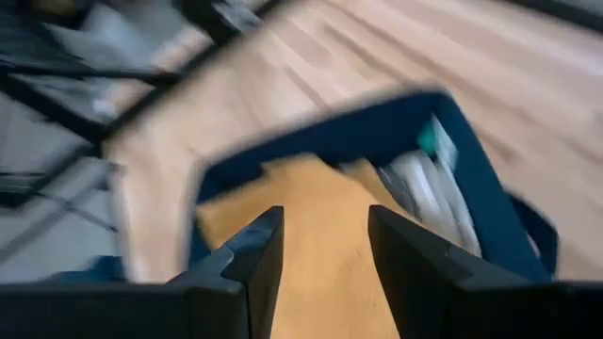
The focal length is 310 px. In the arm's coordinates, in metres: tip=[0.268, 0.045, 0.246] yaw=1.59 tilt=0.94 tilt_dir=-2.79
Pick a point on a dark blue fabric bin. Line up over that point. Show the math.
Dark blue fabric bin: at (371, 133)
Spot straight below the gripper: (412, 299)
Error right in the picture ≈ -0.006 m
Error up in the picture ≈ 0.158 m
Picture right, in the arm's axes = (cos(yaw), sin(yaw)) = (cos(1.59), sin(1.59)) = (-0.019, 1.000)
Picture up, in the arm's axes = (-sin(yaw), cos(yaw)) = (-1.000, -0.019)
Move = error right * picture right + error up * picture up = -0.006 * (-0.019, 1.000) + 0.158 * (-1.000, -0.019) = (-0.158, -0.009) m
Target = tip + move = (0.268, 0.045) + (-0.158, -0.009) = (0.110, 0.036) m
Distance to move = sqrt((-0.158)^2 + (-0.009)^2) = 0.158 m
Lined up before the move (within 0.02 m)? 0.158 >= 0.02, so no
